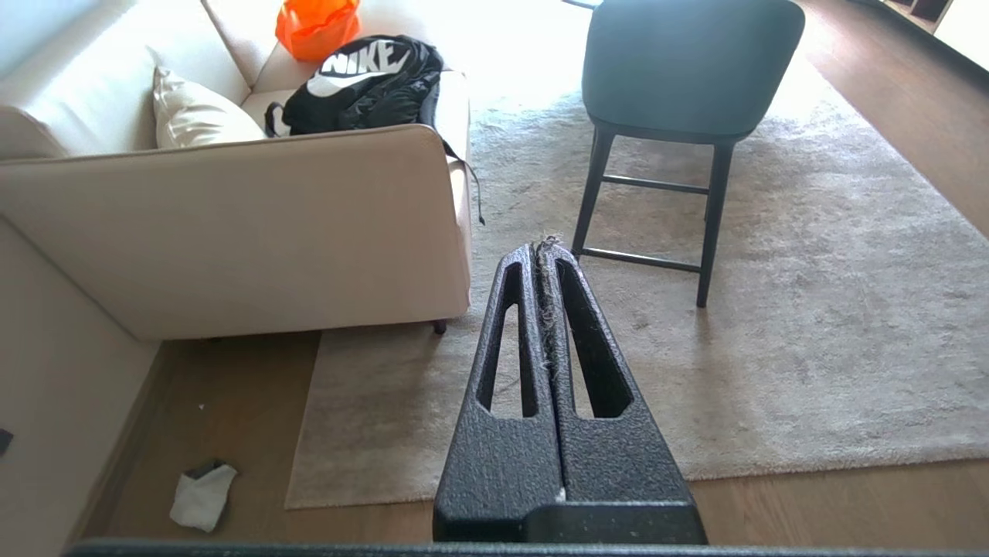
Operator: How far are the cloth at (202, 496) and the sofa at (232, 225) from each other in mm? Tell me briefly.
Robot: Looks like 608 mm.
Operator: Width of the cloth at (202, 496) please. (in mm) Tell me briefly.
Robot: Looks like 113 mm.
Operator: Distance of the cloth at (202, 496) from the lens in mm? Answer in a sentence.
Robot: I'd estimate 1095 mm.
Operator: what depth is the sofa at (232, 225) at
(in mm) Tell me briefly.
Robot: Maybe 974 mm.
